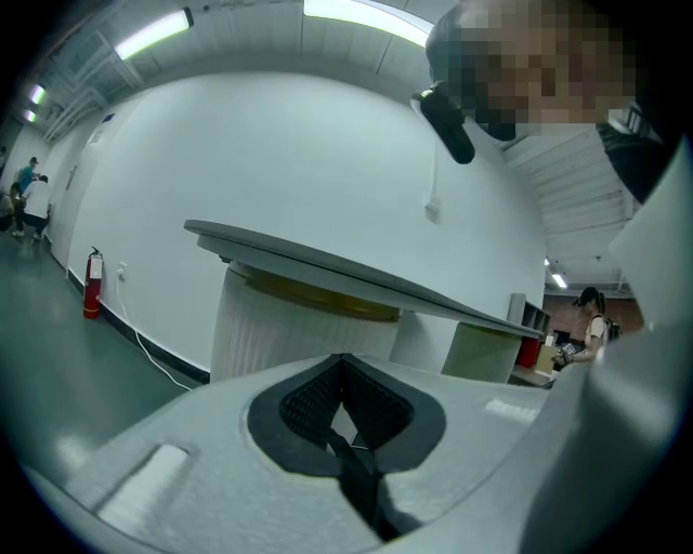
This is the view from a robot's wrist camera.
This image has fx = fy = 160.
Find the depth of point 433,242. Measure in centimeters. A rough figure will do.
Roughly 90cm

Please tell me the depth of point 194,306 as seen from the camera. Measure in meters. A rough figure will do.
Roughly 0.64m

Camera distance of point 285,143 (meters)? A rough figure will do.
Roughly 0.75m

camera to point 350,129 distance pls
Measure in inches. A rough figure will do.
Roughly 32in

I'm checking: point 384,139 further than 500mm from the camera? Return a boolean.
True

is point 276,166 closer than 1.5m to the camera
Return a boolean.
True

